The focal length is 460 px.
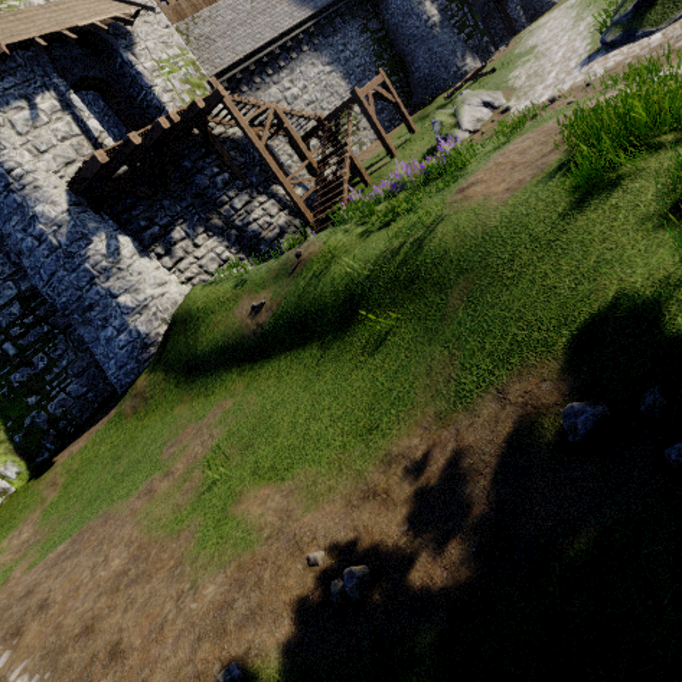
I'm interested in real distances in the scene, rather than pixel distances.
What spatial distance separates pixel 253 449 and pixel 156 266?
357 inches

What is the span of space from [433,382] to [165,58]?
1757cm

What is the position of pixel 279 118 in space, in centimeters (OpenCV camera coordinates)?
(-252, -890, 1809)

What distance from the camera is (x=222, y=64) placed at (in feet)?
69.4

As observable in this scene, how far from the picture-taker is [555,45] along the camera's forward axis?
775 inches

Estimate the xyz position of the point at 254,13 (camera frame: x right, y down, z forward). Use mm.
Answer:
(-4361, -16381, 22349)

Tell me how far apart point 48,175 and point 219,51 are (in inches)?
499

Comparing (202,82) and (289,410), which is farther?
(202,82)

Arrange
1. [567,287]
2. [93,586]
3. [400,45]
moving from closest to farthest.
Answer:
[567,287] → [93,586] → [400,45]

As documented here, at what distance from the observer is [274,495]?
6281 millimetres

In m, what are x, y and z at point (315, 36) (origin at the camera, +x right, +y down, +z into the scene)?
(-1.50, -16.95, 25.23)

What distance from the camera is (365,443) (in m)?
5.97

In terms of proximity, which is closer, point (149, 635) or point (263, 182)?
point (149, 635)

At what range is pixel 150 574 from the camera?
6.30 m

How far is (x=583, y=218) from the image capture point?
5.31 metres

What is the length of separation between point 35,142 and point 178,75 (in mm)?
6844

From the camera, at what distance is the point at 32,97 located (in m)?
12.7

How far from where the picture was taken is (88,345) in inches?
562

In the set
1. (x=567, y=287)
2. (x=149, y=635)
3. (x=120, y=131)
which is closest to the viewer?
(x=567, y=287)

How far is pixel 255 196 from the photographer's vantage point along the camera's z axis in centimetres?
1815

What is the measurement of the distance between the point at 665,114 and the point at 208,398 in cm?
970

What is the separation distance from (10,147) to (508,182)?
1293 centimetres

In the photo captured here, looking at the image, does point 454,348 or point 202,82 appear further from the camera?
point 202,82
